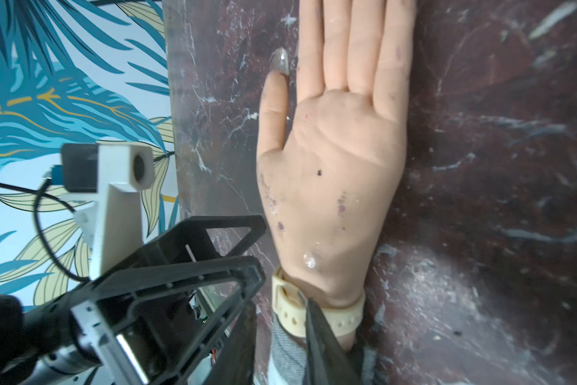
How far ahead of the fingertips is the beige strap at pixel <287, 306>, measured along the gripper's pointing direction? Around 15 millimeters to go.
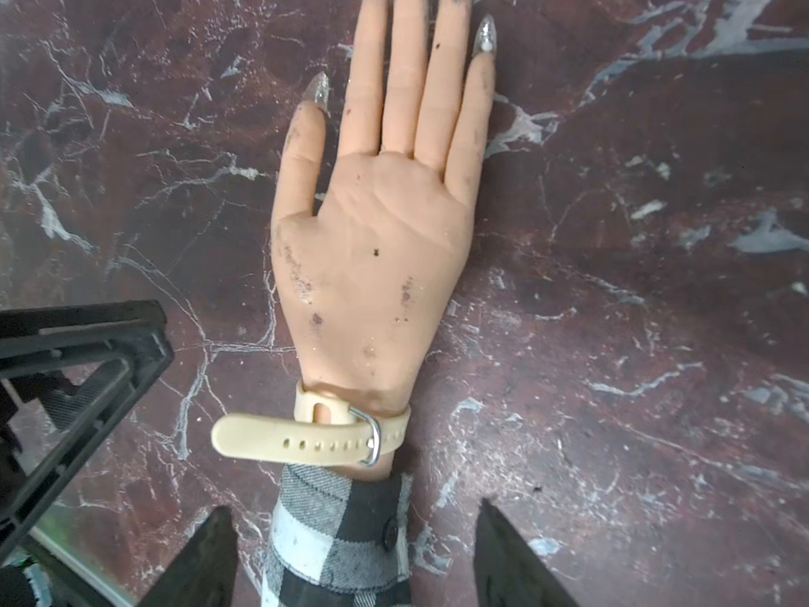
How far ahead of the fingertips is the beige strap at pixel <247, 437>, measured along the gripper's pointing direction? Around 39 millimeters to go.
